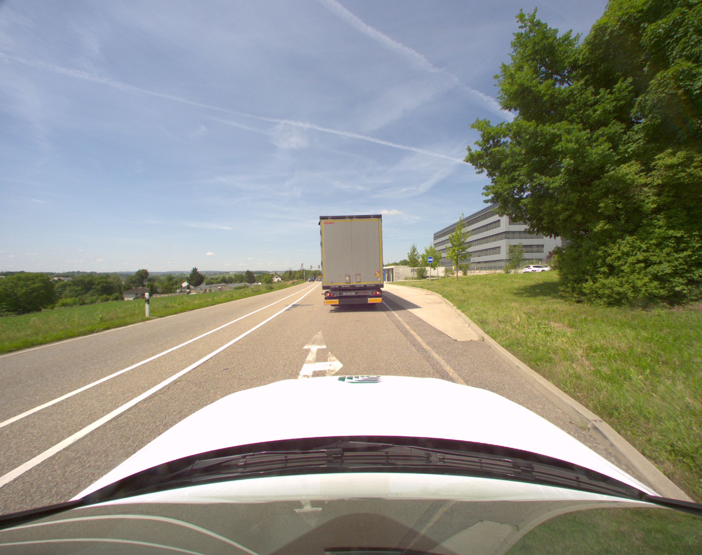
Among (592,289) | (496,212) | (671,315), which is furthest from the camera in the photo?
(496,212)

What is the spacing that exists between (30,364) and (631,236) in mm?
15033

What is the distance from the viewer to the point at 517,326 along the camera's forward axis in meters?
6.32

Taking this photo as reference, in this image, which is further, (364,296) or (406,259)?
(406,259)

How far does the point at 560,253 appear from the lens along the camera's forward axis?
10204mm

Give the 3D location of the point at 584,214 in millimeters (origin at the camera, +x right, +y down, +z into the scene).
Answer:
(7434, -1960, 8550)

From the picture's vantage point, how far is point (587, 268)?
866 cm

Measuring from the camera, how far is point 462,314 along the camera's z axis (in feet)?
29.2

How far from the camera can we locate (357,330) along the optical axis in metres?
7.24

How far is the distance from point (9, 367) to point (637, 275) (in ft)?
49.0

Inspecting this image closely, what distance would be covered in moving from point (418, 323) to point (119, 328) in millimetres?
10343

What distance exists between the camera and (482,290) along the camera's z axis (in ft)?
47.4

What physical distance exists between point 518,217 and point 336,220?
877 cm

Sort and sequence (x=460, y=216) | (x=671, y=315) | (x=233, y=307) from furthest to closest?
(x=460, y=216) → (x=233, y=307) → (x=671, y=315)

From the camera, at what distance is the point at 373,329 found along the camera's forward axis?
7.33 meters

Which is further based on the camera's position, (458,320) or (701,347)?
(458,320)

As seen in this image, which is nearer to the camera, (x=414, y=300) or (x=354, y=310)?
(x=354, y=310)

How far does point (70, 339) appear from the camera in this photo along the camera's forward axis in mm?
7678

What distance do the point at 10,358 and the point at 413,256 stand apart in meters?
40.7

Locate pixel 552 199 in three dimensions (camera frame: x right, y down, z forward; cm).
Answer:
(672, -259, 896)

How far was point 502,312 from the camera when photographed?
26.6ft

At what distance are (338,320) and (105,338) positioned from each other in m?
6.89

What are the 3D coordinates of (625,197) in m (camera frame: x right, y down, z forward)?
(8.16, -2.34, 7.96)
